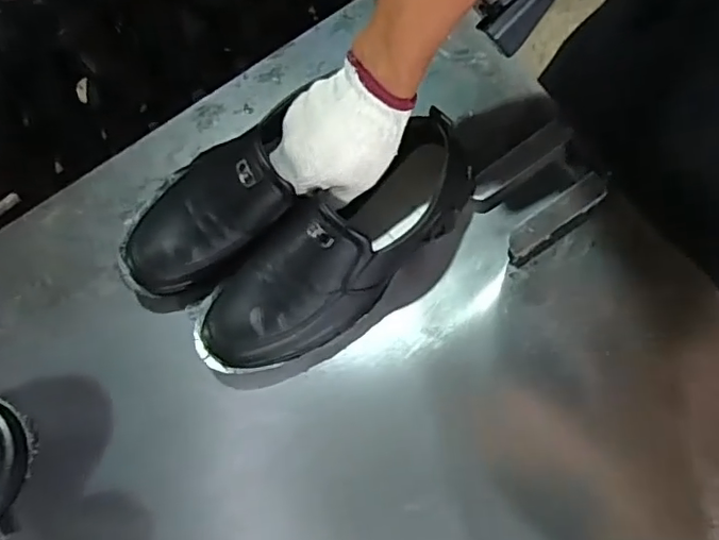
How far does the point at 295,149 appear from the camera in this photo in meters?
0.49

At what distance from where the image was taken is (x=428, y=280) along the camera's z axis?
57.1 cm

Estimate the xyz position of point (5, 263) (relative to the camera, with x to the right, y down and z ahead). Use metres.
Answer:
(-0.339, -0.007, 0.581)

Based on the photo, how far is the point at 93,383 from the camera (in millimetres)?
561

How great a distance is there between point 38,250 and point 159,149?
15.2cm

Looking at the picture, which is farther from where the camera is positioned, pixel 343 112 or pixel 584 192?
pixel 584 192

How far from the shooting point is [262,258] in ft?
1.72

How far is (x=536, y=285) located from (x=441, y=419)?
0.506ft

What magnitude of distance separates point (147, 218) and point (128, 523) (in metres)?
0.27

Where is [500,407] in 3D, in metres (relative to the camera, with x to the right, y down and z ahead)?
(0.131, 0.128, 0.563)

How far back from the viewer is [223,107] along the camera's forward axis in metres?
0.61

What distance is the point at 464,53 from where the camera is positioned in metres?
0.62

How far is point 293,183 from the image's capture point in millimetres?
500

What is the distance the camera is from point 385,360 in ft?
1.85

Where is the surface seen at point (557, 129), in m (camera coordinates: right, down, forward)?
(0.189, -0.134, 0.577)

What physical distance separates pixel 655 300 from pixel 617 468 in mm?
161

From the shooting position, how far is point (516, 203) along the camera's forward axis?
591 millimetres

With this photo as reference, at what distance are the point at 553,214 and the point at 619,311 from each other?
0.366ft

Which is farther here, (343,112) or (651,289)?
(651,289)

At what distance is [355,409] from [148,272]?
225 mm
